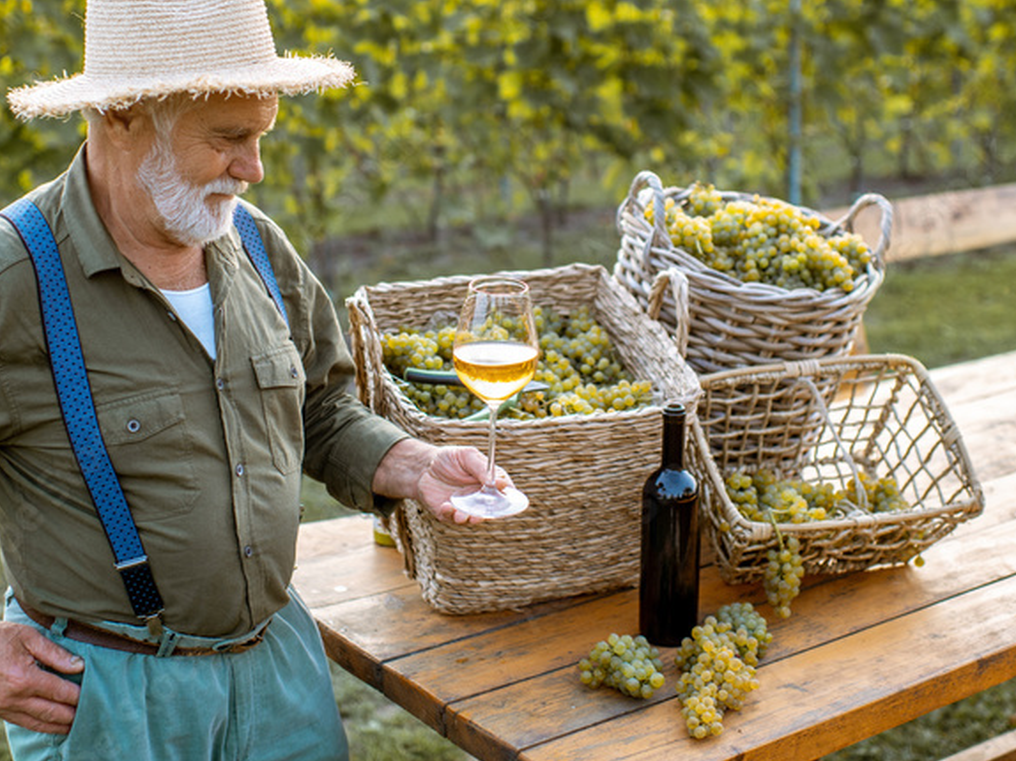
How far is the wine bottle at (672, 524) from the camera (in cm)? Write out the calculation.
Opposite edges: (669, 403), (668, 647)
Real span ~ 32.6 cm
Span in pixels = sqrt((669 - 668)**2 + (647 - 403)**2) = 244 px
Focal length ~ 1220 px
Depth = focal length * real span / span in pixels = 1220 * 32.6 / 244 = 163.0 cm
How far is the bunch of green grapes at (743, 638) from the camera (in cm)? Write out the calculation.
Opposite edges: (719, 608), (757, 667)
Real span ~ 9.5 cm
Span in pixels = sqrt((757 - 719)**2 + (667 - 608)**2) = 70 px
Depth = focal length * real span / span in pixels = 1220 * 9.5 / 70 = 165.6 cm
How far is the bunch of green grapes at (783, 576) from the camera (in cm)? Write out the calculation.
Opposite edges: (789, 535), (776, 617)
Real span ~ 11.8 cm
Span in pixels = sqrt((789 - 776)**2 + (617 - 535)**2) = 83 px
Depth = focal length * real span / span in pixels = 1220 * 11.8 / 83 = 173.4 cm
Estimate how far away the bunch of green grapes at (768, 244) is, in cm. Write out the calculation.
Opposite edges: (665, 218), (867, 265)
Real span ~ 35.4 cm
Span in pixels = sqrt((867 - 665)**2 + (265 - 218)**2) = 207 px
Depth = focal length * real span / span in pixels = 1220 * 35.4 / 207 = 208.6 cm
